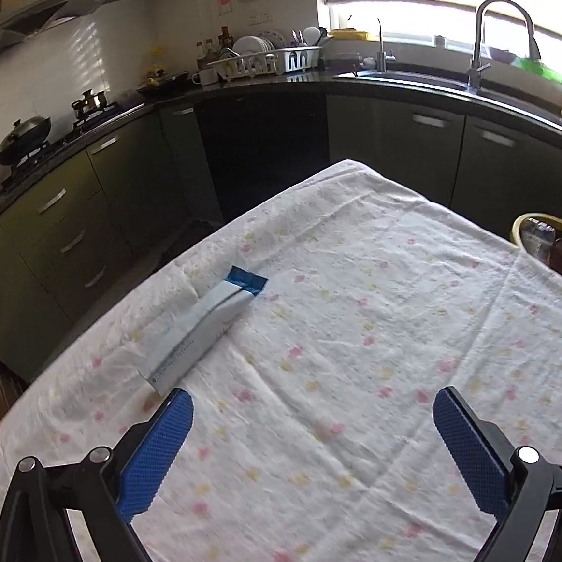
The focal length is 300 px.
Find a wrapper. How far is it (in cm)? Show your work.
Location: (204, 331)
Opposite edges: (187, 312), (216, 340)
Apparent size = √((216 − 187)² + (340 − 312)²) = 40 px
Real size ≈ 3.0 cm
Distance = focal length × real size ÷ apparent size = 300 × 3.0 ÷ 40 = 22.5 cm
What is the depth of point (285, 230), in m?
0.287
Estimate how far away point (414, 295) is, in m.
0.239
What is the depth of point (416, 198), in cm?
33.3
